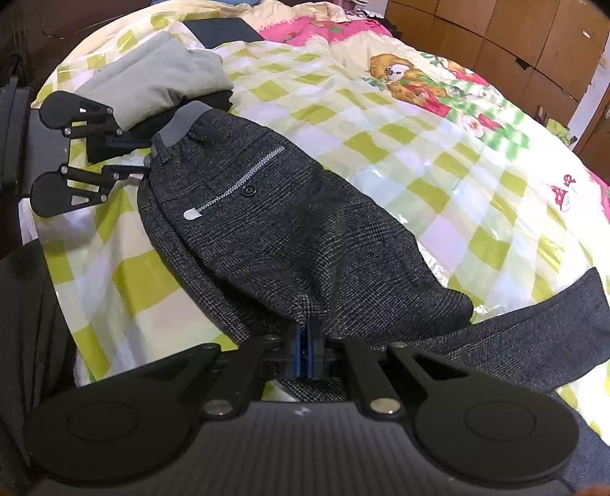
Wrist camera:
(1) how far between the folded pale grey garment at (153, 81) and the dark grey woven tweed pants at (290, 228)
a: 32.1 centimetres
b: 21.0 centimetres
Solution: a
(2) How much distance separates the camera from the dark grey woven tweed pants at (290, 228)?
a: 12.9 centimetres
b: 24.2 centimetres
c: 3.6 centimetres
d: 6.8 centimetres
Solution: b
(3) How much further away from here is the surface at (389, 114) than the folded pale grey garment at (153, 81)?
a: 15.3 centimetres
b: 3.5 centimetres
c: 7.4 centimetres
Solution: a
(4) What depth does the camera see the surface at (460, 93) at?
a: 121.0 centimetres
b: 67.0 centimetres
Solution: b
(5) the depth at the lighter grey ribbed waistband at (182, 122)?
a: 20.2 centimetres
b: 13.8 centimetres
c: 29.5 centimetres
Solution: c
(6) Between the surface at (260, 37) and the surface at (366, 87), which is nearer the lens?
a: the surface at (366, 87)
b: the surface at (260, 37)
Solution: a
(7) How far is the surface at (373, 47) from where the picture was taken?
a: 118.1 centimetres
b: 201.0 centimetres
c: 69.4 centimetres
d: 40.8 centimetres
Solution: c
